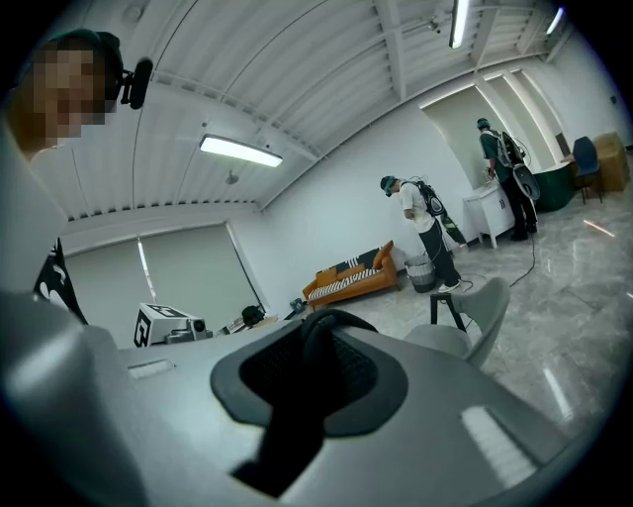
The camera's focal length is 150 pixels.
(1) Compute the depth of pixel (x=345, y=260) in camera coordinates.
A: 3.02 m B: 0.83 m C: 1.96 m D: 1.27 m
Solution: A: 3.02 m
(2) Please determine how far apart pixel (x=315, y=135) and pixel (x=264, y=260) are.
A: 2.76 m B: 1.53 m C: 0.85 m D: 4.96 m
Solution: A: 2.76 m
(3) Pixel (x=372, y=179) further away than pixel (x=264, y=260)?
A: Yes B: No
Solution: B: No
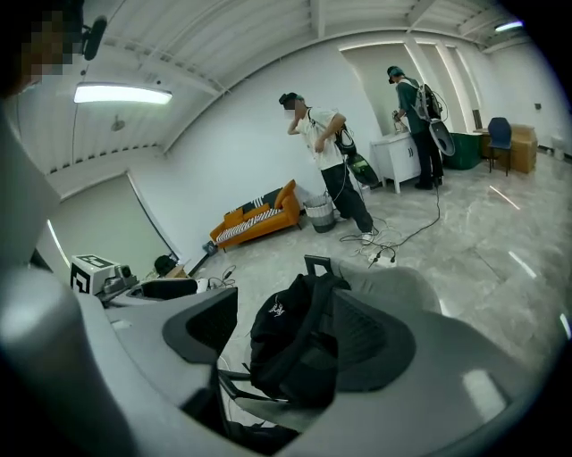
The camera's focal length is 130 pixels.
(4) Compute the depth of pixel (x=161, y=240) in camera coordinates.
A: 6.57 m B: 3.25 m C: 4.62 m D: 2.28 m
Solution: D: 2.28 m
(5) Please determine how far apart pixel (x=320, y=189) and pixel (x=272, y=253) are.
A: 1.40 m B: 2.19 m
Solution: A: 1.40 m
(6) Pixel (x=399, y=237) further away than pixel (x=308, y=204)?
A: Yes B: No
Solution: B: No
